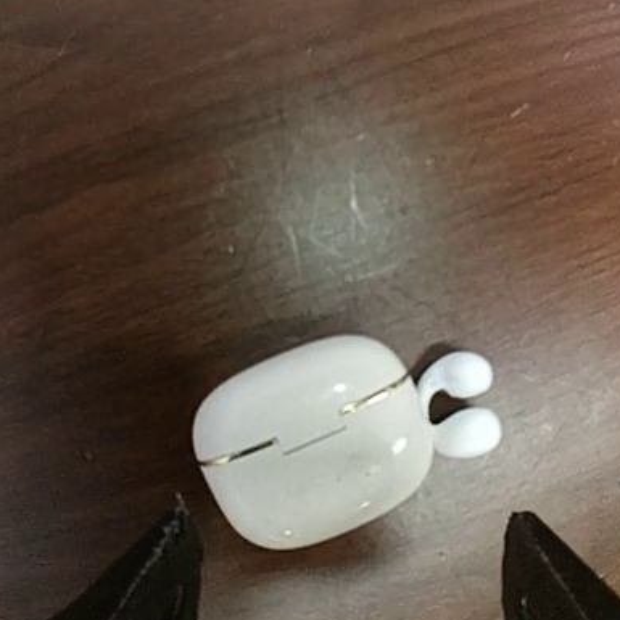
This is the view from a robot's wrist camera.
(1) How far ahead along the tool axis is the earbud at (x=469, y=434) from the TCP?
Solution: 4 cm.
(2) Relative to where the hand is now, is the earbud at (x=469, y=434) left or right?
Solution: I'd say right.
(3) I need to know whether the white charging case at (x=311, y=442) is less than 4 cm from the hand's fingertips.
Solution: yes
